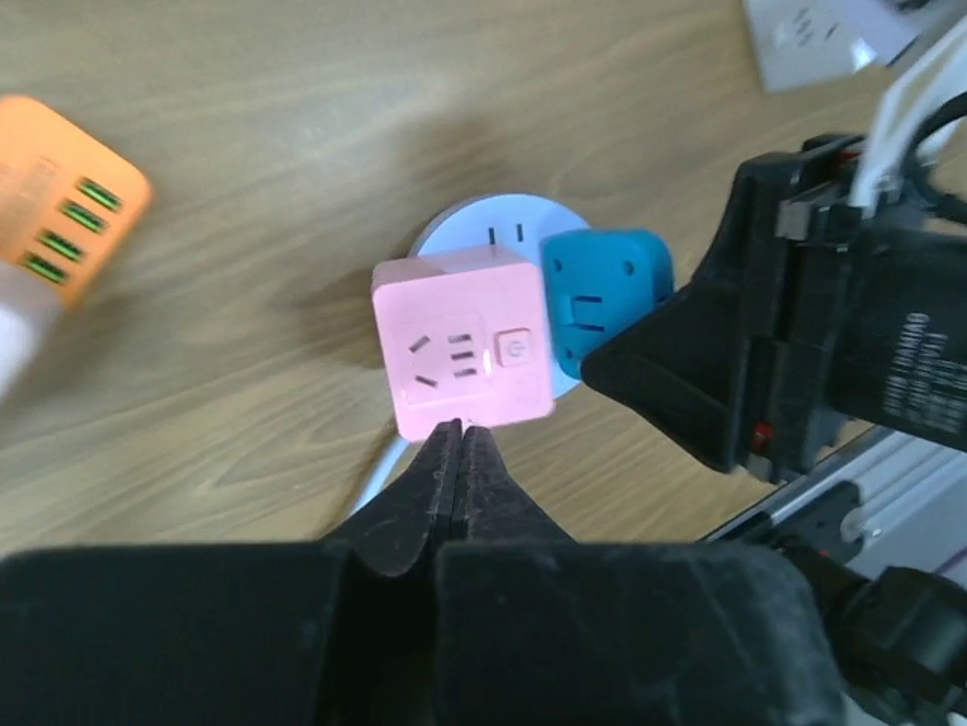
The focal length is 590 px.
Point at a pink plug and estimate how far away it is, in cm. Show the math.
Pixel: (461, 316)
Edge pixels: (383, 354), (547, 327)
Span in pixels = √((547 - 383)² + (354 - 327)²) = 166 px
True span ≈ 5.9 cm
Depth = focal length × true span / span in pixels = 590 × 5.9 / 166 = 21.0 cm
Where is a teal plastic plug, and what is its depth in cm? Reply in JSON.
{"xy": [606, 276], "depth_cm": 23.4}
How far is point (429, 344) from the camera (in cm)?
20.6
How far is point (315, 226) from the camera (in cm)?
26.1
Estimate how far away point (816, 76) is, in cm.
33.6
